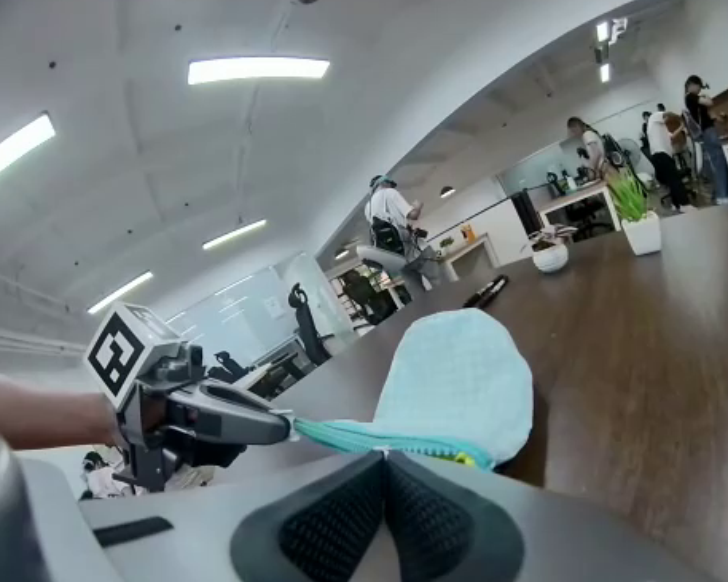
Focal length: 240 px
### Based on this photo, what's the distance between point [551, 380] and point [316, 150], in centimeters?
499.7 cm.

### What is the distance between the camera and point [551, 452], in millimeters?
93 mm.

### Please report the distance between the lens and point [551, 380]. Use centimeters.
14.6 cm.

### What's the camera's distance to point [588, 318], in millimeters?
184 mm.

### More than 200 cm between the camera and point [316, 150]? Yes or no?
Yes.

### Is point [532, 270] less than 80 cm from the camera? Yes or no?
Yes.

